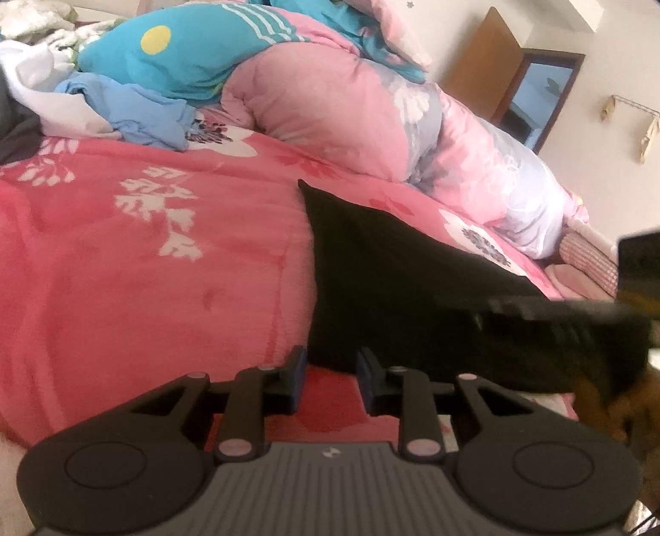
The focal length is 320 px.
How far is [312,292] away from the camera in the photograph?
0.222 m

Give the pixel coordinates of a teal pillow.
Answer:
[178,52]

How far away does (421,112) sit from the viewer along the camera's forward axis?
1.973 ft

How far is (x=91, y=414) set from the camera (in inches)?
3.48

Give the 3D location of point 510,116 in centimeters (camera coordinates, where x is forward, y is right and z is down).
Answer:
(252.1, 177.3, -151.3)

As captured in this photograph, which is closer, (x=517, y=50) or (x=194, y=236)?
(x=194, y=236)

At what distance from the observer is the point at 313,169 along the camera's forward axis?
530 millimetres

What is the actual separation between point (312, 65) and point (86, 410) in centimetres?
57.4

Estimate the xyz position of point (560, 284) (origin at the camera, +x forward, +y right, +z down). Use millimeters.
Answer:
(737, 658, 39)

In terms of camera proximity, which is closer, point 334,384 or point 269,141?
point 334,384

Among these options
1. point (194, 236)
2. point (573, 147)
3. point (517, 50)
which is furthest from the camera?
point (517, 50)

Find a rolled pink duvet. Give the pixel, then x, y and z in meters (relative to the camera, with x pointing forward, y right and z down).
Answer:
(349,112), at (0.535, 0.035, -0.285)

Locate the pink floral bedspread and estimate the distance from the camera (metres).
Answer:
(135,262), 0.159 metres

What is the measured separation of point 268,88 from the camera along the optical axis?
48.9 cm

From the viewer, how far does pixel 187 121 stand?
0.439 metres

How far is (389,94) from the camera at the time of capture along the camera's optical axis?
1.875 ft

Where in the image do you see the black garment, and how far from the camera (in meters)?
(391, 287), 0.269 meters

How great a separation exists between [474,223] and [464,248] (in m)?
0.282

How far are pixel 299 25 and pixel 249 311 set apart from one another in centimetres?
56.7

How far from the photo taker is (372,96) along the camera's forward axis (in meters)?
0.553

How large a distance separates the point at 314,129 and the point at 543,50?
2933mm
